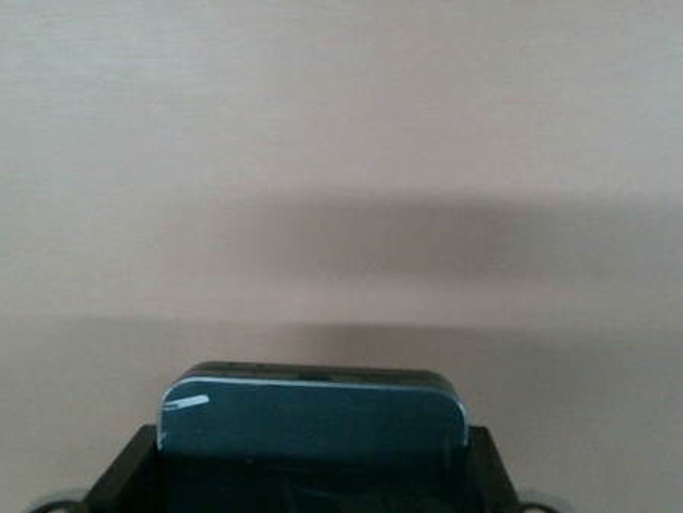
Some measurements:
The surface at <83, 486> appears at a camera distance of 9.5 inches.
From the lens, the phone located at <308, 441> is about 5.5 inches away.
As for the surface at <84, 412> and the surface at <236, 401>, the farther away is the surface at <84, 412>.
The straight-line distance between the phone located at <308, 441> and the surface at <3, 365> is 6.0 inches.
